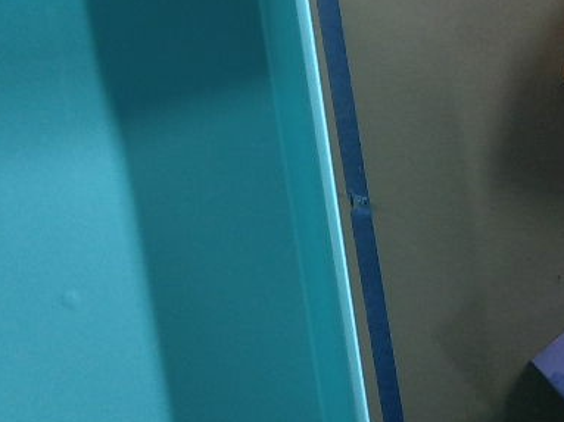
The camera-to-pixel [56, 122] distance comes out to 31.2 cm.
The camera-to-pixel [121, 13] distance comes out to 30.5 cm.
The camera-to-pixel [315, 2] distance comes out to 31.1 cm.
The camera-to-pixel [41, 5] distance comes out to 30.3 cm.
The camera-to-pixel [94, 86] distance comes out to 31.0 cm.
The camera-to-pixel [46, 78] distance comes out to 30.8 cm.
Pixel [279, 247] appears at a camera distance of 32.7 cm.
